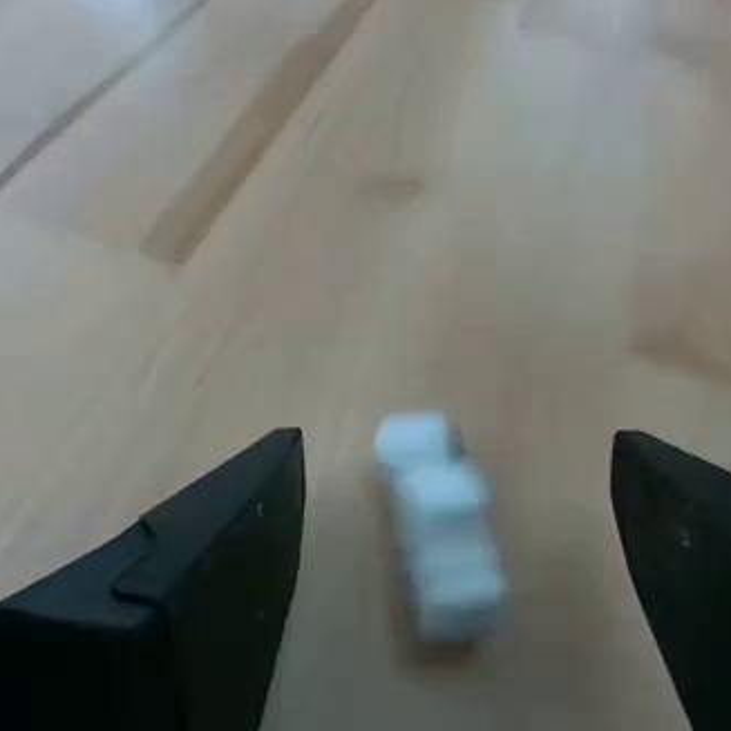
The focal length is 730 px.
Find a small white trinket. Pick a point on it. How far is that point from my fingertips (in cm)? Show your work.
Where the fingertips would meet: at (462, 462), depth ~ 11.0 cm
Small white trinket: at (434, 526), depth ~ 10.0 cm
Forward = object depth - fingertip depth = 10.0 - 11.0 = -1.0 cm
Right of the fingertips ~ -0.5 cm
Down from the fingertips ~ 0.7 cm
Total distance = sqrt(forward**2 + right**2 + down**2) = sqrt((-1.0)**2 + (-0.5)**2 + 0.7**2) = 1.3 cm
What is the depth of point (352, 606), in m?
0.10
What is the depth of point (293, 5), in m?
0.22
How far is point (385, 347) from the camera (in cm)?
13.5
